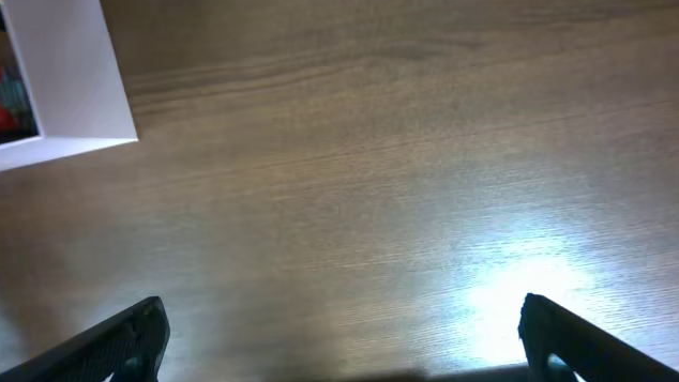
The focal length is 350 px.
camera range to the point at (x=223, y=215) (cm): 33.8
depth reading for the point at (x=161, y=139) (cm): 33.1
the point at (x=274, y=278) z distance from camera (cm): 34.4
the point at (x=202, y=354) depth value (cm): 35.9
est. distance the point at (x=115, y=348) to the point at (x=274, y=278) (cm): 27.5
the point at (x=88, y=140) depth from viewpoint (cm): 27.5
